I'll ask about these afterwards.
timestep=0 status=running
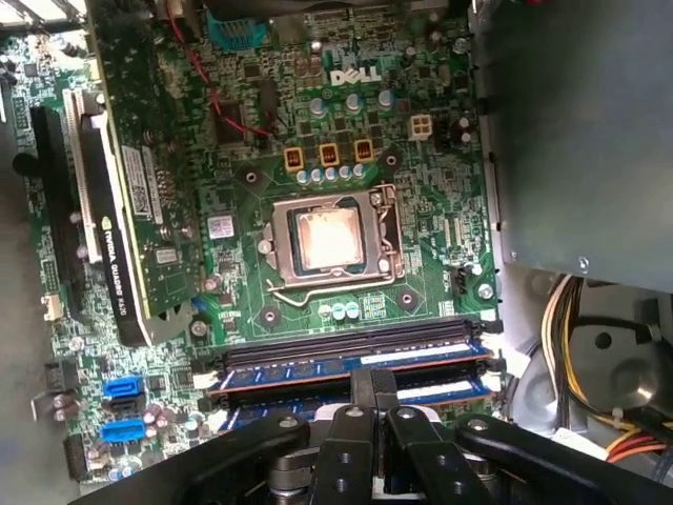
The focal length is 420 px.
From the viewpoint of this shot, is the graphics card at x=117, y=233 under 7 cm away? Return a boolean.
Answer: False
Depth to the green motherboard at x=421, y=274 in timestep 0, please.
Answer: 22.7 cm.
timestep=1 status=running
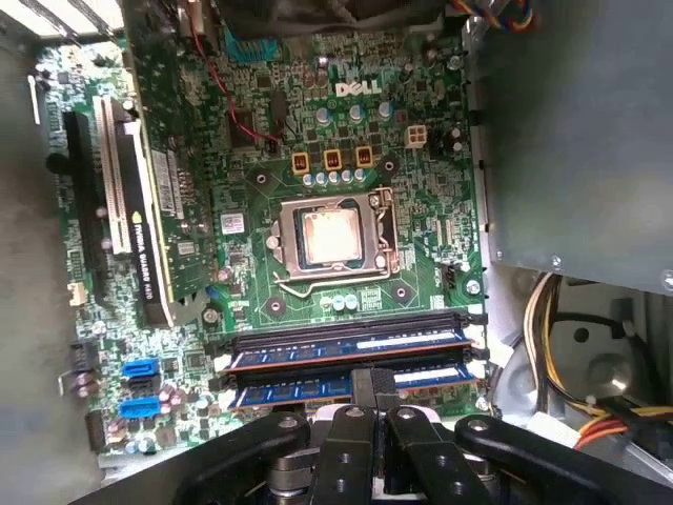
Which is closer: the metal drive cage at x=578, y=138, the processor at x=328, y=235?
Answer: The metal drive cage.
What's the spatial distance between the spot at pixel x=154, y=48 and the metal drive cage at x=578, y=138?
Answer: 18.6 cm.
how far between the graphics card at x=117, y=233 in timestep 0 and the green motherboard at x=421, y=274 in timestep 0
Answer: 14.8 cm.
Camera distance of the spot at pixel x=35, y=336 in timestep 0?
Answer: 21.3 cm.
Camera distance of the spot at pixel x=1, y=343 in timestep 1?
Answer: 19.5 cm.
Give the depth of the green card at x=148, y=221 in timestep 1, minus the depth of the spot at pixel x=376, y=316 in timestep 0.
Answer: -5.5 cm.
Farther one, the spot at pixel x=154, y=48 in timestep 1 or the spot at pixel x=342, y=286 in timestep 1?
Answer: The spot at pixel x=342, y=286 in timestep 1.
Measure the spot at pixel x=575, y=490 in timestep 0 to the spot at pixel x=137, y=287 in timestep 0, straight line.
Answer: 14.5 cm.
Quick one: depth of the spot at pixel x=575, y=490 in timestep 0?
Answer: 8.4 cm.
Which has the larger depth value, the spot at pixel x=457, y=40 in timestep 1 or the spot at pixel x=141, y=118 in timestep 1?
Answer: The spot at pixel x=457, y=40 in timestep 1.
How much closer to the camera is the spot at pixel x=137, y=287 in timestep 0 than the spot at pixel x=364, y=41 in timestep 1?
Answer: 8.7 cm.
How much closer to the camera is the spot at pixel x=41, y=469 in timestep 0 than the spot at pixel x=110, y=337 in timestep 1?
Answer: 3.8 cm.
